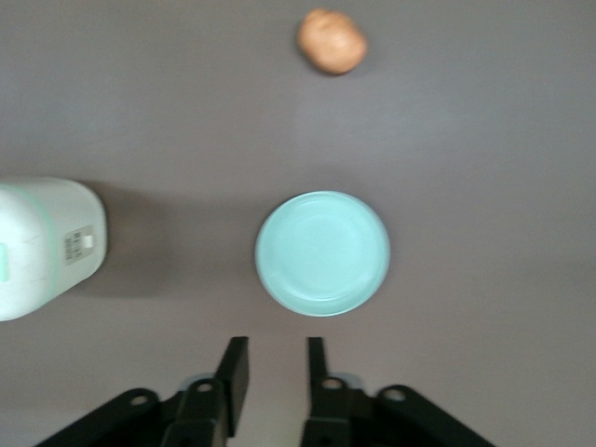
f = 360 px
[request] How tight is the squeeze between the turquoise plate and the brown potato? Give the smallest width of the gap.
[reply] 16.5 cm
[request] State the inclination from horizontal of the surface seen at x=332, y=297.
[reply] 17°
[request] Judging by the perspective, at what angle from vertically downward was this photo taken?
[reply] 11°
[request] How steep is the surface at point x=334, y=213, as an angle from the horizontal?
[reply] 7°
